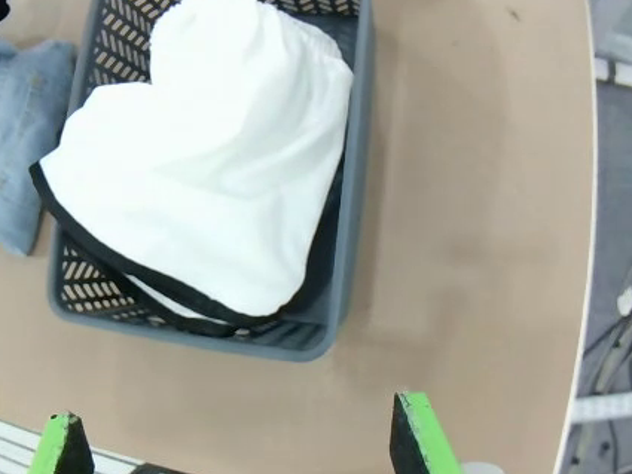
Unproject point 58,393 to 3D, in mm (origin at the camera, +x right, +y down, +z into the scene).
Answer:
(-269, 162, 506)

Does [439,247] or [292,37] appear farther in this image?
[439,247]

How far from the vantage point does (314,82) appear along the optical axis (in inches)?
15.06

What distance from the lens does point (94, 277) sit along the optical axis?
42.4 centimetres

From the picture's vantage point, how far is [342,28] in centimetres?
47.0

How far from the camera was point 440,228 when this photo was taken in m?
0.447

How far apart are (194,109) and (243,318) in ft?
0.475

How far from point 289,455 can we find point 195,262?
8.62 inches

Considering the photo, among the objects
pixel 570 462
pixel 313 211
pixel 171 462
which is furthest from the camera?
pixel 570 462

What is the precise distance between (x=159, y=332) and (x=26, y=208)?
254mm

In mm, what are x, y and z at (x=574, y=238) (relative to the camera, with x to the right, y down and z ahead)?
(220, -2, 423)

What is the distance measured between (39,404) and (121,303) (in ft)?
0.640

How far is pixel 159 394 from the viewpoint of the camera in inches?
19.04

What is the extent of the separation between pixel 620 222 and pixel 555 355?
1011mm

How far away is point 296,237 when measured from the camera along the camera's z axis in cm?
37.7

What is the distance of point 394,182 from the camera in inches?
18.01

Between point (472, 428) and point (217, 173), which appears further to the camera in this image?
point (472, 428)

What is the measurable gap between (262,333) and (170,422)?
0.169m

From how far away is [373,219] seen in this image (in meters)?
0.458

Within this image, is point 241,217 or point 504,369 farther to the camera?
point 504,369

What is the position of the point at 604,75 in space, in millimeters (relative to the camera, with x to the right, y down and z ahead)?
(772, -438, 1258)

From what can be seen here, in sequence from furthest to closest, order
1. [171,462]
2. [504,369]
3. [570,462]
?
[570,462] → [171,462] → [504,369]

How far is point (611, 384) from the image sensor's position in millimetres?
1204
